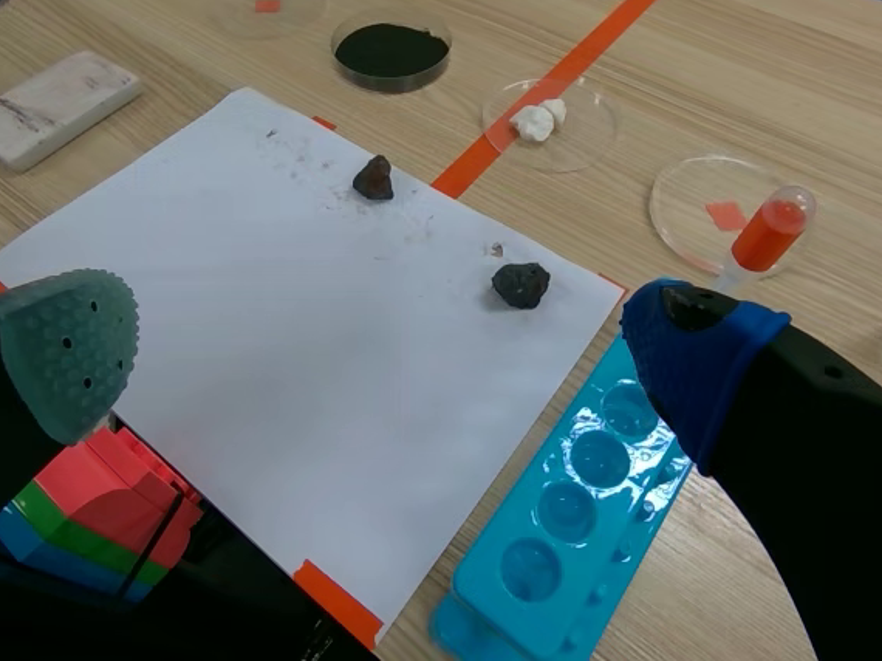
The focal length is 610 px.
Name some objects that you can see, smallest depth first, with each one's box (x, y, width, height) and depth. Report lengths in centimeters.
orange-capped tube: [732, 186, 85, 86], 28.1 cm
dark rock: [492, 263, 59, 47], 31.9 cm
dark rock: [353, 155, 40, 46], 36.3 cm
clear petri dish: [650, 155, 161, 122], 36.6 cm
white chunk: [509, 105, 47, 37], 39.3 cm
white chunk: [540, 99, 26, 31], 40.1 cm
clear petri dish: [481, 77, 138, 96], 40.7 cm
petri dish with black powder: [331, 8, 121, 85], 45.1 cm

